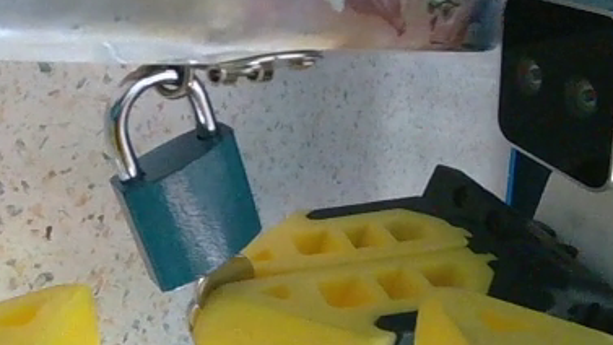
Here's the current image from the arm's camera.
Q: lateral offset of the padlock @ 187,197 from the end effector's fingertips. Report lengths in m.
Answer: Roughly 0.012 metres left for the padlock @ 187,197.
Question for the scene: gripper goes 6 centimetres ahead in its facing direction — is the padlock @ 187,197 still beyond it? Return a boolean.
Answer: False
